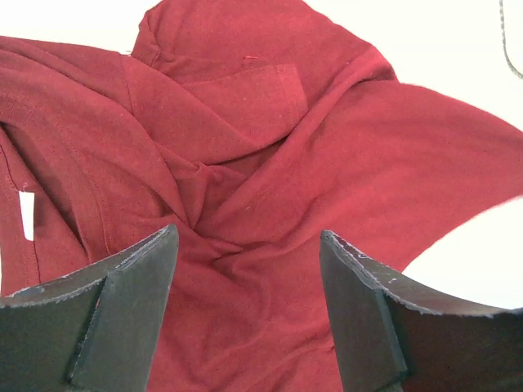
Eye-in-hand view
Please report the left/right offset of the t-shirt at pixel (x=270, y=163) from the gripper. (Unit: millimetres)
right 13
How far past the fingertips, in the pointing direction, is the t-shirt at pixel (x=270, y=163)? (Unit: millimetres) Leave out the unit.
143
